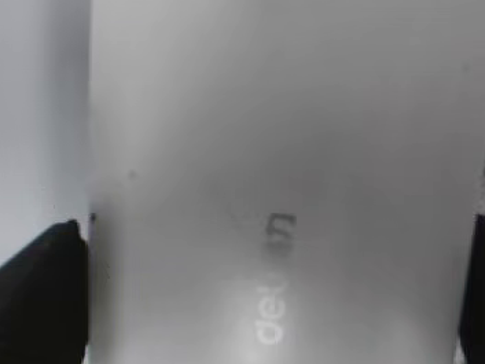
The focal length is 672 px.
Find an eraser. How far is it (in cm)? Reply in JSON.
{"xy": [289, 92], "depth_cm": 10.5}
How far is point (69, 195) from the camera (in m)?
0.15
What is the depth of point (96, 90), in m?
0.11
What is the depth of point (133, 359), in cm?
11.6
